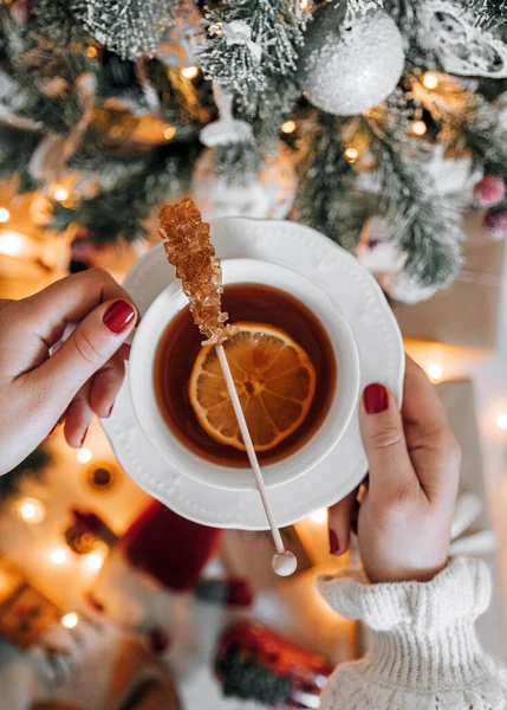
the rock candy stick at <213, 326> real-world length:
0.160 metres
the white saucer at <371, 369> real width:
0.147 metres
the white saucer at <371, 369> distance from viewpoint:
0.345 metres
the rock candy stick at <213, 326> distance from viewpoint:
0.313 metres
range the rock candy stick at <213, 326> to the white saucer at <371, 369>:
0.082 metres
object width the sweater cuff at <418, 623>:
0.077 metres
the white teacup at <320, 434> width:
0.105 metres
